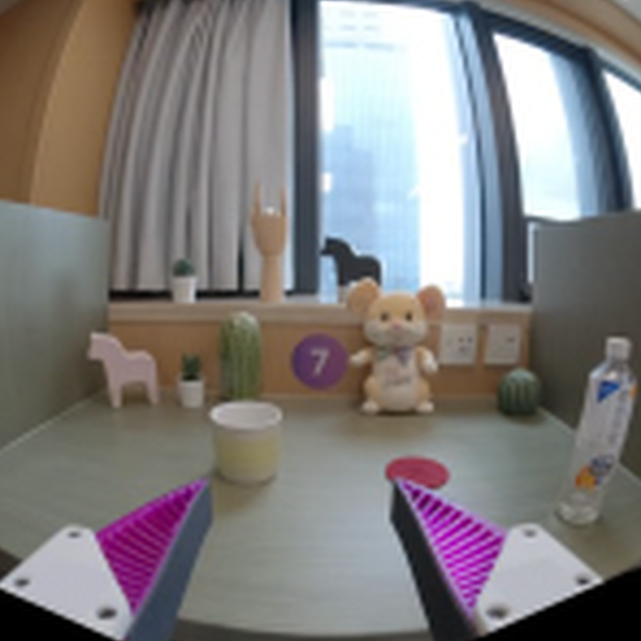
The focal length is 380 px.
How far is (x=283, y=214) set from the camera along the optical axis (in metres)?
0.88

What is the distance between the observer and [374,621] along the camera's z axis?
0.739ft

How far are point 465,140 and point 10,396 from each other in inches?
67.47

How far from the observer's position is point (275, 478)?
0.47 m

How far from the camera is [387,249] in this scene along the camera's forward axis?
56.67 inches

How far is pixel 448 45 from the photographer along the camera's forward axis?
133.0 cm

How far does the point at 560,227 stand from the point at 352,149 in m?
0.95

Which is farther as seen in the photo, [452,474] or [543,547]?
[452,474]

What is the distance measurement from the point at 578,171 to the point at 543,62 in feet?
1.98

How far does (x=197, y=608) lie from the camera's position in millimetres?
227

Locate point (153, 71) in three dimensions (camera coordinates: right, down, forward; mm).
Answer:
(-551, -867, 993)

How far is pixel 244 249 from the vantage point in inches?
43.00

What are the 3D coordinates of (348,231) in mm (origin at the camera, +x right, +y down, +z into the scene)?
(110, -339, 1421)

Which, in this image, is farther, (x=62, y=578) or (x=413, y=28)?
(x=413, y=28)

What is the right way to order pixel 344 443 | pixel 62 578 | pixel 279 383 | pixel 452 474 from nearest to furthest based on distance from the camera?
pixel 62 578, pixel 452 474, pixel 344 443, pixel 279 383

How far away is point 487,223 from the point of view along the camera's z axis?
1.40m

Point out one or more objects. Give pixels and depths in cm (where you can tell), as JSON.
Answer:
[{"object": "pale cream cup", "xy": [249, 443], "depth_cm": 43.0}, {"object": "green bottle", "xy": [240, 357], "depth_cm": 71.7}, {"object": "clear plastic water bottle", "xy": [604, 426]}, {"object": "plush mouse", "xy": [400, 344], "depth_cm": 70.4}, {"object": "pink toy horse", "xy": [123, 370], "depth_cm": 67.5}, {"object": "purple sign", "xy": [318, 361], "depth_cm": 80.3}]

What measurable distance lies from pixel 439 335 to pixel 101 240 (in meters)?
0.79
